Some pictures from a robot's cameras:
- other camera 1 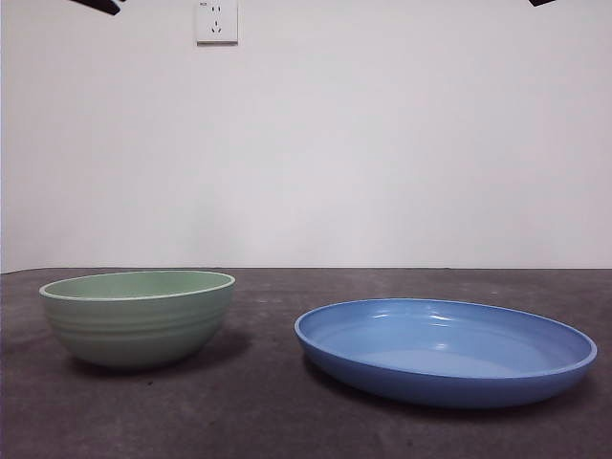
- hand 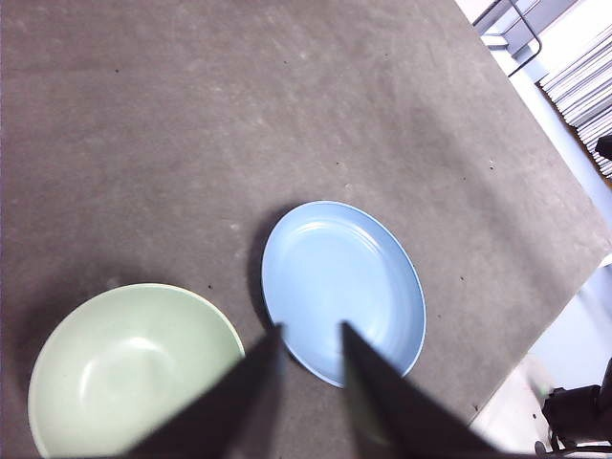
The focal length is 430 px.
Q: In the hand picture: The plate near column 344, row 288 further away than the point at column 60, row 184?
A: yes
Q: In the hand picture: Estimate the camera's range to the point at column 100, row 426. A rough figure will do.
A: 307mm
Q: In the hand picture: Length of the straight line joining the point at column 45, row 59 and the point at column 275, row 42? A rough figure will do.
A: 288mm
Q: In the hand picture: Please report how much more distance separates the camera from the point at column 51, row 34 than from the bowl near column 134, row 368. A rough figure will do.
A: 87mm
